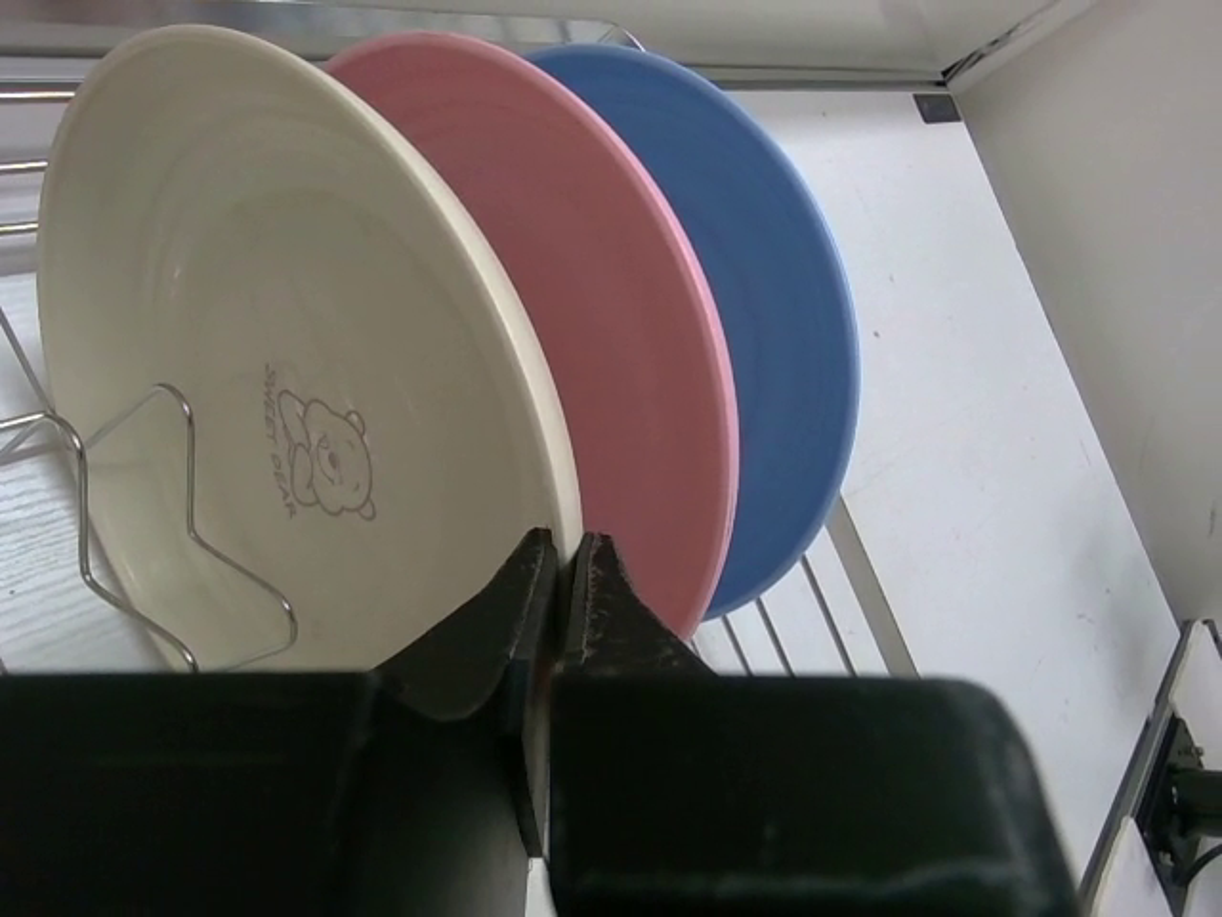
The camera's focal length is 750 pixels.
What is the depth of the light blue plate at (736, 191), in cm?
21.6
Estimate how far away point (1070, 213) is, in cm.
89.8
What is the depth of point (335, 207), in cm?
15.8
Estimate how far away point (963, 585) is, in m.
0.608
